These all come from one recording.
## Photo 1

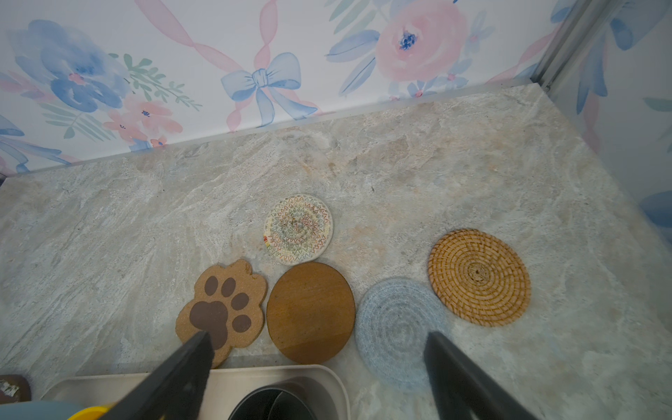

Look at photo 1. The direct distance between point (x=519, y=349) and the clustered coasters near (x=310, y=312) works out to 22 centimetres.
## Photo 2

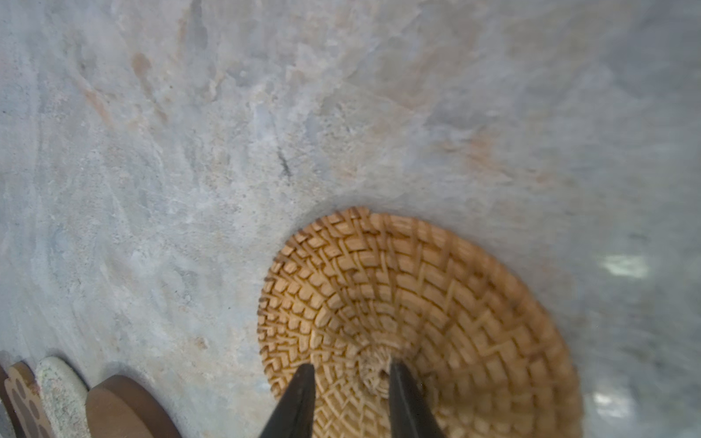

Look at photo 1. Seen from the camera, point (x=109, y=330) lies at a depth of 32 centimetres.
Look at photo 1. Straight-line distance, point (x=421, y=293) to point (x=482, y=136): 26 centimetres.
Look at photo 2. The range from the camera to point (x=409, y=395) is 8 centimetres.
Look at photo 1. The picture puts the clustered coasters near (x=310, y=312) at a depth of 29 centimetres.
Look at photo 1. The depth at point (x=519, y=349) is 24 centimetres.
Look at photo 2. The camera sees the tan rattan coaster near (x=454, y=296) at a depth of 8 centimetres.
